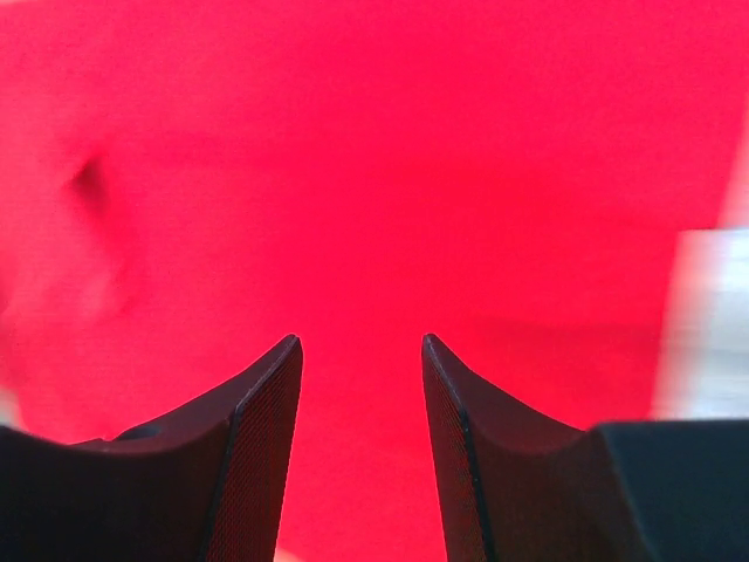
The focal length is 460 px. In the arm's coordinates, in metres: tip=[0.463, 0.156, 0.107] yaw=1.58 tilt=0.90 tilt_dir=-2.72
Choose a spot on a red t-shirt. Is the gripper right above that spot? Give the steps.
Red t-shirt: at (363, 176)
Going straight down, the gripper lands at: (447, 309)
Offset right in the image ≈ -0.046 m
Offset up in the image ≈ 0.069 m
Image right, in the arm's axes = (cos(yaw), sin(yaw)) = (cos(1.58), sin(1.58)) = (-0.009, 1.000)
Image up, in the arm's axes = (-sin(yaw), cos(yaw)) = (-1.000, -0.009)
Move = offset right * image right + offset up * image up = -0.046 * (-0.009, 1.000) + 0.069 * (-1.000, -0.009) = (-0.069, -0.047) m
Target = tip + move = (0.463, 0.156) + (-0.069, -0.047) = (0.394, 0.109) m
Length of the move = sqrt((-0.069)^2 + (-0.047)^2) = 0.083 m
Lined up (within 0.02 m)? 0.083 >= 0.02, so no
